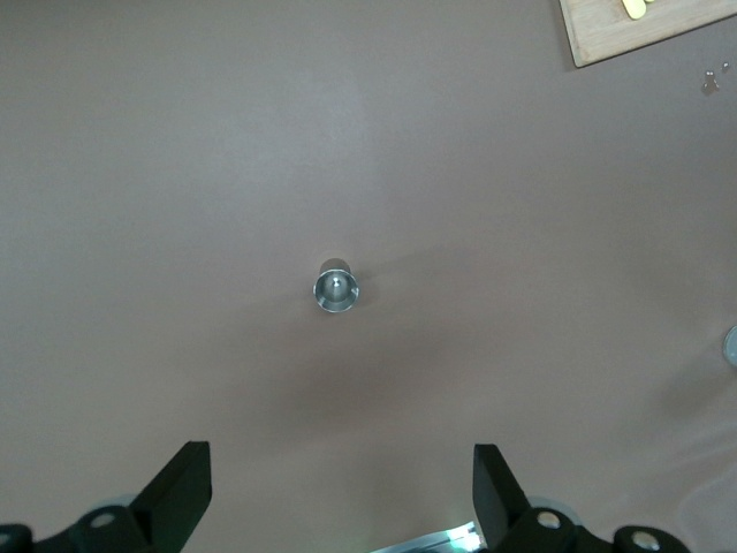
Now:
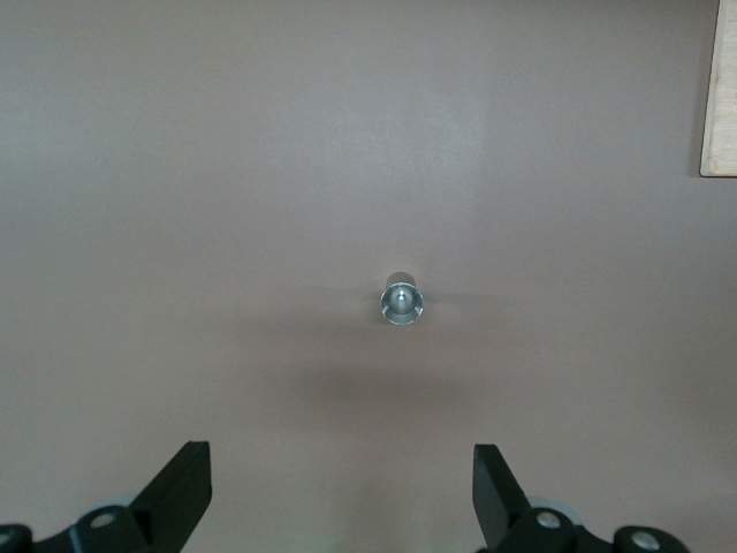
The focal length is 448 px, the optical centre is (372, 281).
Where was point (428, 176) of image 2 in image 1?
[322, 156]
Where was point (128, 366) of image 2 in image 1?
[94, 452]
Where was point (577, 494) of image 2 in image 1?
[570, 404]
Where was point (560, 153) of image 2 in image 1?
[440, 90]
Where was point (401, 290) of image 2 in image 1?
[334, 278]
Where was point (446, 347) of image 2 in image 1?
[400, 315]
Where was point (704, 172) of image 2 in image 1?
[578, 63]
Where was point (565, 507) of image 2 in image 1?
[564, 420]
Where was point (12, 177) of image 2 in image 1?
out of view
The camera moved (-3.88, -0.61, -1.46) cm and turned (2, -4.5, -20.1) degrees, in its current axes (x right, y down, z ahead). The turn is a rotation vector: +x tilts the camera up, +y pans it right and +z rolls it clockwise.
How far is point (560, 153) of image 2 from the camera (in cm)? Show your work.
Same point in image 1: (440, 90)
Lens distortion: small
Without the rotation = (440, 90) rotated by (-2, 4.5, 20.1) degrees = (534, 145)
Disparity in x = 534 - 560 = -26 px
Pixels from centre = 534 - 372 = 162 px
Depth = (focal length * move right - pixels from centre * move ahead) / disparity = (448 * (-3.88) - 162 * (-1.46)) / (-26) = (-1738.24 - (-236.52)) / (-26) = -1501.72 / (-26) = 57.8 cm
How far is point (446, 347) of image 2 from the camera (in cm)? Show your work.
Same point in image 1: (400, 315)
Lens distortion: small
Without the rotation = (400, 315) rotated by (-2, 4.5, 20.1) degrees = (419, 345)
Disparity in x = 419 - 446 = -27 px
Pixels from centre = 419 - 372 = 47 px
Depth = (focal length * move right - pixels from centre * move ahead) / disparity = (448 * (-3.88) - 47 * (-1.46)) / (-27) = (-1738.24 - (-68.62)) / (-27) = -1669.62 / (-27) = 61.8 cm
